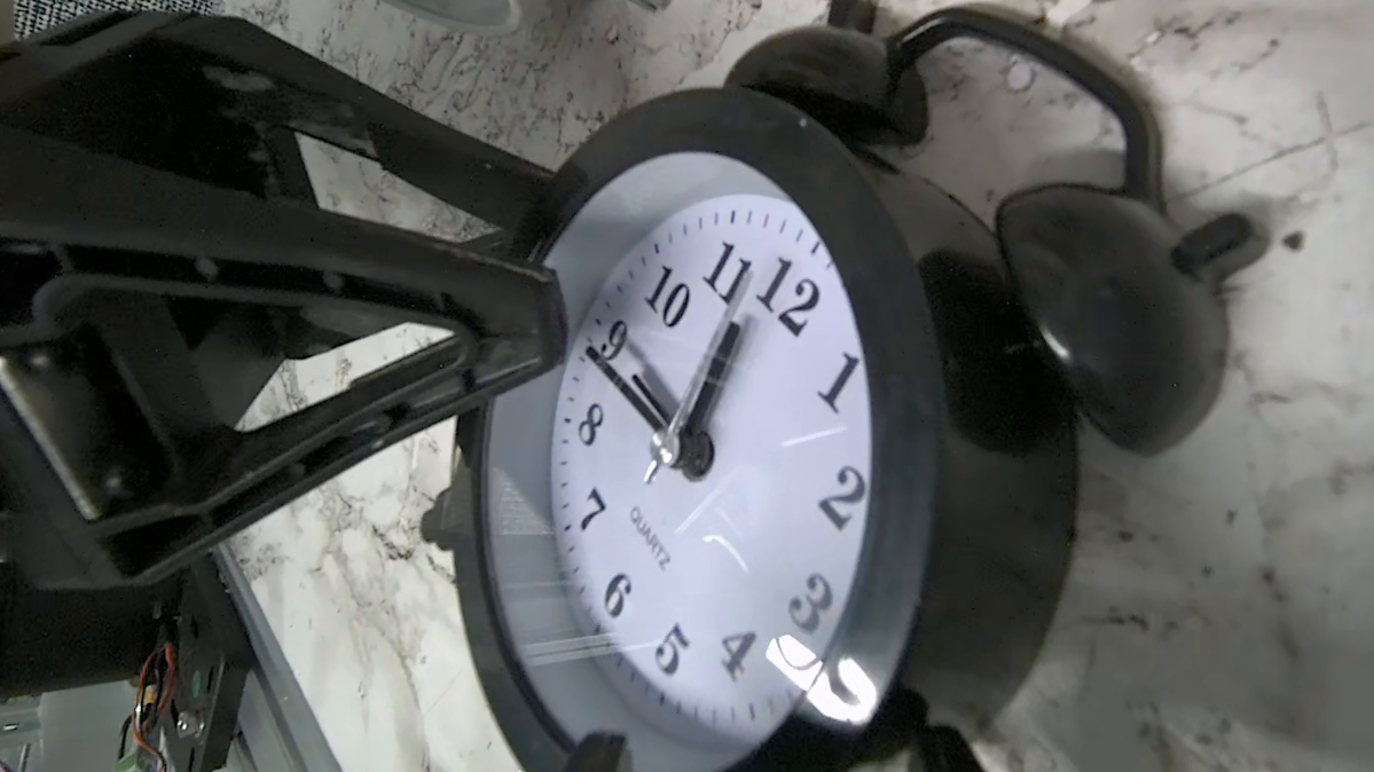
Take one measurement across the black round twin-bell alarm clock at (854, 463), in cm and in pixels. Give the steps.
Real size ~ 10.9 cm
Endpoints: (515, 230), (1055, 602)
Apparent size = sqrt((1055 - 515)**2 + (602 - 230)**2) = 656 px
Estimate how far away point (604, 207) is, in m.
0.133
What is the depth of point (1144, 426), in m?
0.092
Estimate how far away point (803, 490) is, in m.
0.104
